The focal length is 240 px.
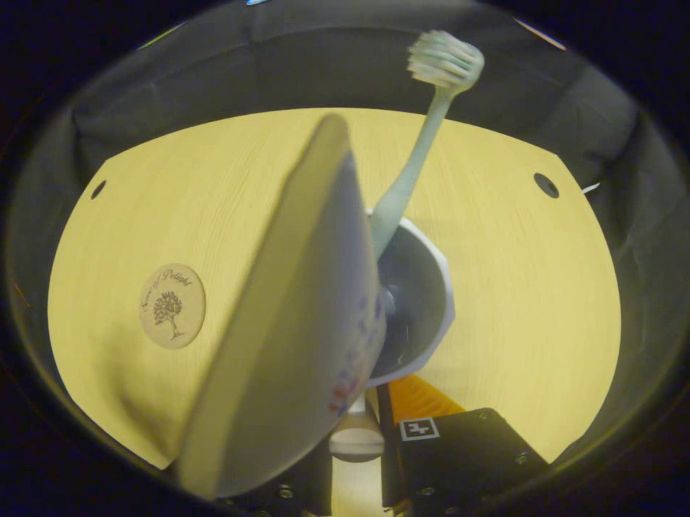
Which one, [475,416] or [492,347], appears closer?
[475,416]

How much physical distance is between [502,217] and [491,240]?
0.043 m

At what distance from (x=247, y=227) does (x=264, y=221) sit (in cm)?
1.7

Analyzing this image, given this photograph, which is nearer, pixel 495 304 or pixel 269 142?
pixel 495 304

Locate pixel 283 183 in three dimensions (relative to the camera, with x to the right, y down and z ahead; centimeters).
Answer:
(-6.3, -8.8, 22.0)

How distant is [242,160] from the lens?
0.238 metres

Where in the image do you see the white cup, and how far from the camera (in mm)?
(429, 316), 100 mm

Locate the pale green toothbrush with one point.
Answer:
(413, 158)

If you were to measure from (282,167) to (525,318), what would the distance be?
1.024ft

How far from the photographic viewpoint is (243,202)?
8.43 inches

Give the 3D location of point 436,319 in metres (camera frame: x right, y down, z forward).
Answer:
(0.038, 0.029, 0.088)

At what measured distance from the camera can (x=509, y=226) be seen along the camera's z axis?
20.5 centimetres

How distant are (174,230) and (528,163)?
50.9cm

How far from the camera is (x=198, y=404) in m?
0.136

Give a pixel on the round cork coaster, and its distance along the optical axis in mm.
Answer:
(172, 306), 169 mm

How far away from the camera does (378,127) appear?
26.3 centimetres

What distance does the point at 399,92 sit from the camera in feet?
1.003

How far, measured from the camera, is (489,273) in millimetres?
186

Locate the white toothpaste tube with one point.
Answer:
(295, 324)

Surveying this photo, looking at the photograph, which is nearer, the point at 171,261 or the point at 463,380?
the point at 463,380

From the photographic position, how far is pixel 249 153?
9.57 inches
